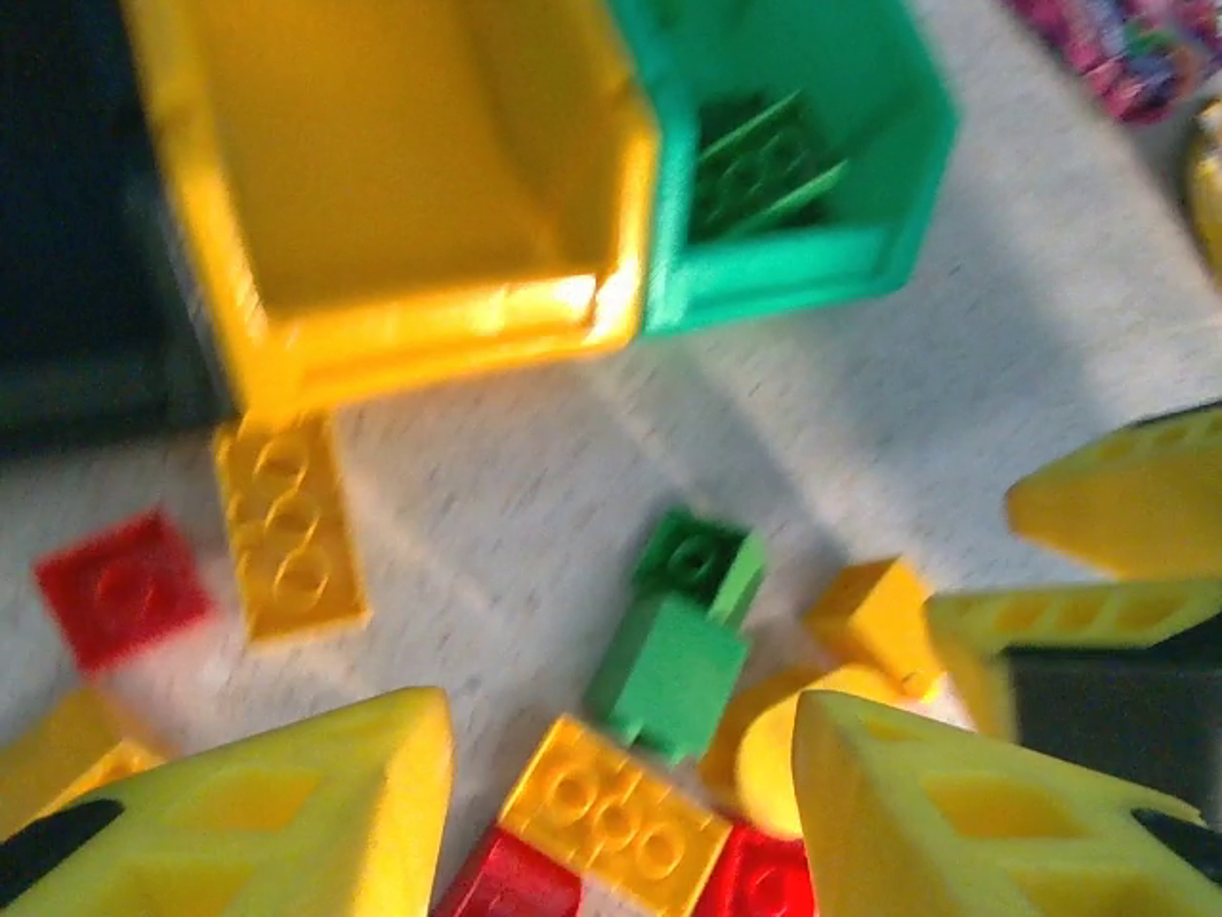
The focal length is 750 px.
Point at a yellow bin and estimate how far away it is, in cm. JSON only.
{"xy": [409, 182], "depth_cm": 26.2}
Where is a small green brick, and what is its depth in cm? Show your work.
Position in the image: (711, 562)
Edge pixels: (648, 542), (759, 587)
Size in pixels = sqrt((759 - 648)**2 + (587 - 542)**2) = 120 px
Actual size ~ 4.1 cm
Depth = focal length * actual size / size in pixels = 750 * 4.1 / 120 = 25.6 cm
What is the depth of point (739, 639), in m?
0.230
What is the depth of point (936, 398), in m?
0.322
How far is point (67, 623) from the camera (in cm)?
18.3
